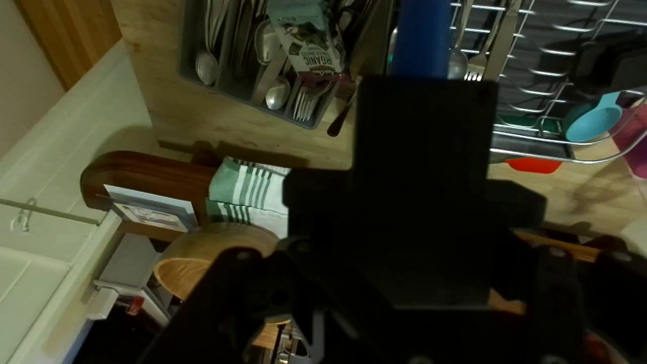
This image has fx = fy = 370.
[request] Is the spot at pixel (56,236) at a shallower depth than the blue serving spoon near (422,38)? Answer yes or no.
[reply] No
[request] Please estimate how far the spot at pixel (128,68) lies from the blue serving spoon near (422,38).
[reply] About 116.2 centimeters
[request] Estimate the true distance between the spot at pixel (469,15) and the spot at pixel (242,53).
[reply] About 34.2 centimeters
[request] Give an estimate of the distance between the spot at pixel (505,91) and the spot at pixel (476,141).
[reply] About 48.4 centimeters
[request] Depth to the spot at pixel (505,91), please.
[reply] About 55.3 centimeters
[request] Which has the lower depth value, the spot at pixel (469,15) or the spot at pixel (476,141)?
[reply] The spot at pixel (476,141)
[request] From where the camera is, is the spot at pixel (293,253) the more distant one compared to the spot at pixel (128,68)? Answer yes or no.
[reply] No
